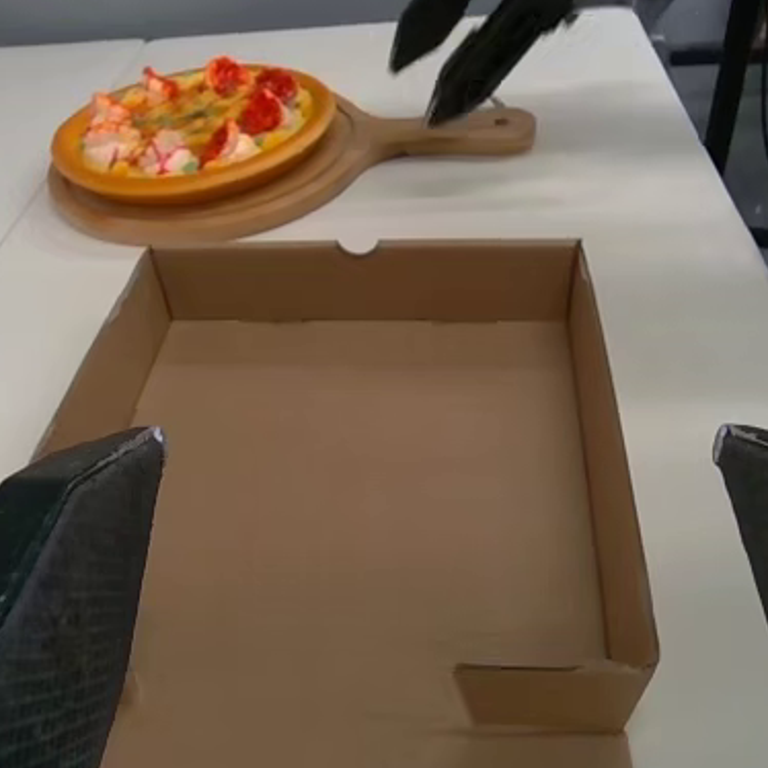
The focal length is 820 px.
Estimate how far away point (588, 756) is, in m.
0.227
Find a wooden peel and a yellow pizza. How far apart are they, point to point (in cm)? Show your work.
Wooden peel: pixel (358, 140), depth ≈ 50.8 cm
Yellow pizza: pixel (212, 118), depth ≈ 51.4 cm
Gap across the image ≈ 9.4 cm
Depth gap = 51.4 − 50.8 = 0.6 cm
Distance = √(gap across the image² + depth gap²) = √(9.4² + 0.6²) = 9.4 cm
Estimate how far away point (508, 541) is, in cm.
28.8
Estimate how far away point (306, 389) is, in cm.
35.6
